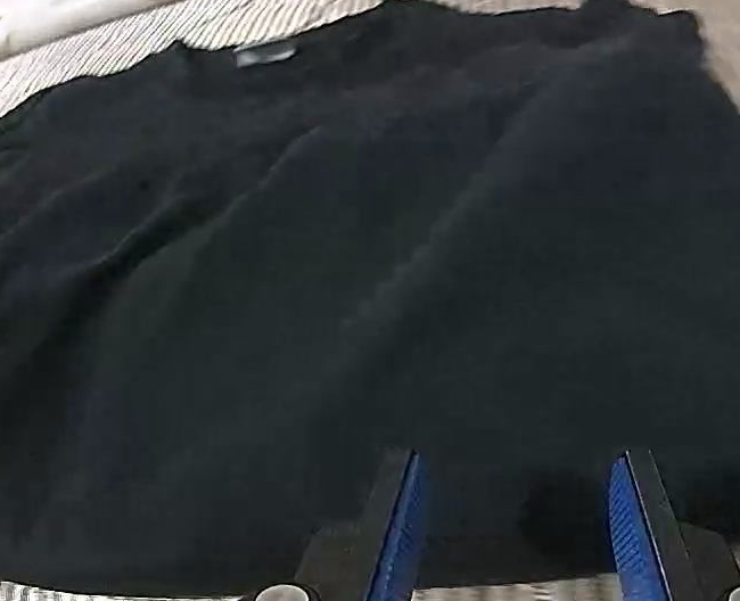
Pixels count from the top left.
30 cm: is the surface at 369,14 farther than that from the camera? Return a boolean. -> True
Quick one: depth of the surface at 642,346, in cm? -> About 17.6 cm.
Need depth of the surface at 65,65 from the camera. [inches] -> About 22.0 in.
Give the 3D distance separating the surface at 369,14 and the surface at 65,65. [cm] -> About 30.2 cm.
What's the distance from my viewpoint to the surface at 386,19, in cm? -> About 40.3 cm.
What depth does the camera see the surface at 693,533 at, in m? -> About 0.088 m.
